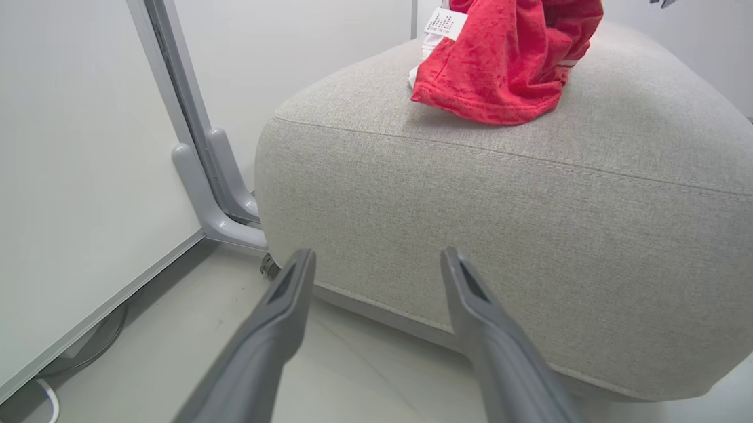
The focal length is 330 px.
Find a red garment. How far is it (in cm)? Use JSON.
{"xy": [491, 75], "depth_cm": 27.2}
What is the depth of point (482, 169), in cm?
28.5
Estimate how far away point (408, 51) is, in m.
0.483
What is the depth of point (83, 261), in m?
0.447
